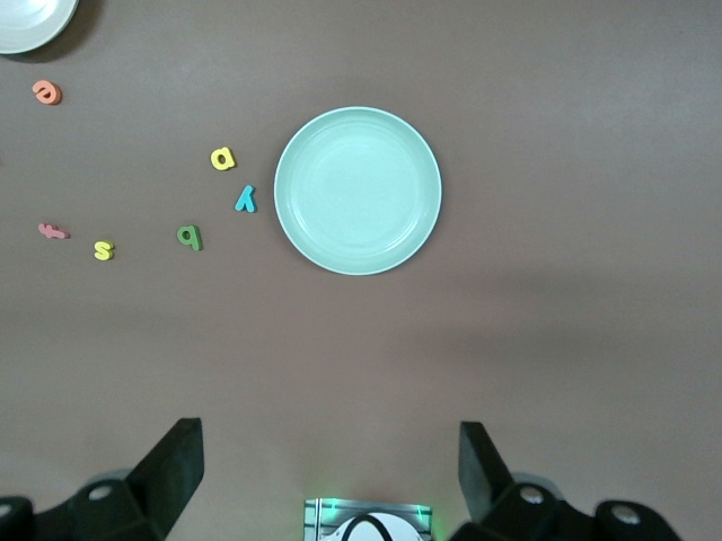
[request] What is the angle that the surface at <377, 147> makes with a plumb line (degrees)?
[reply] about 86°
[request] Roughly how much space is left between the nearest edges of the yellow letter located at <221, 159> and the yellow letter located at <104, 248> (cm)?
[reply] about 16.9 centimeters
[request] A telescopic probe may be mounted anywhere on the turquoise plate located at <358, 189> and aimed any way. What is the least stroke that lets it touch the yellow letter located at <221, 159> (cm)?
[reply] about 5.7 centimeters
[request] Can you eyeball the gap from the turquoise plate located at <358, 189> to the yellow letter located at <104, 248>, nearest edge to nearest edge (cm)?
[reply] about 22.1 centimeters
